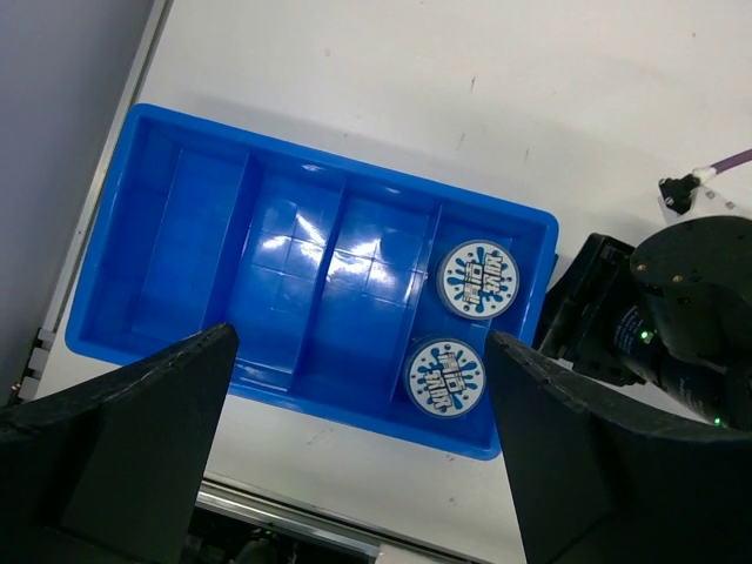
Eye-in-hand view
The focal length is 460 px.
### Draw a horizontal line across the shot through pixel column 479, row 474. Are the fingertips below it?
no

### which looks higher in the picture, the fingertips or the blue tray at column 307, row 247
the blue tray at column 307, row 247

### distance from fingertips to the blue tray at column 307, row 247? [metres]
0.294 m

